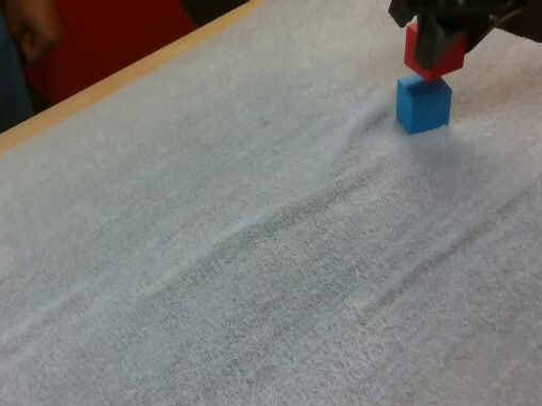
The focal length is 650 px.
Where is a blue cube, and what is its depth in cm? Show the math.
Position in the image: (423, 102)
Endpoints: (398, 103), (450, 105)
Size in pixels = √((450 - 398)² + (105 - 103)²) = 52 px
True size ≈ 4.9 cm
Depth = focal length · true size / size in pixels = 650 · 4.9 / 52 = 61.3 cm
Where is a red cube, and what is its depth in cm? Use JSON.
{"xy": [451, 61], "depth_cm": 58.2}
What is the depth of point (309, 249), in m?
0.55
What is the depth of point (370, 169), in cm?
61.3
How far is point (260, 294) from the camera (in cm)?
52.4
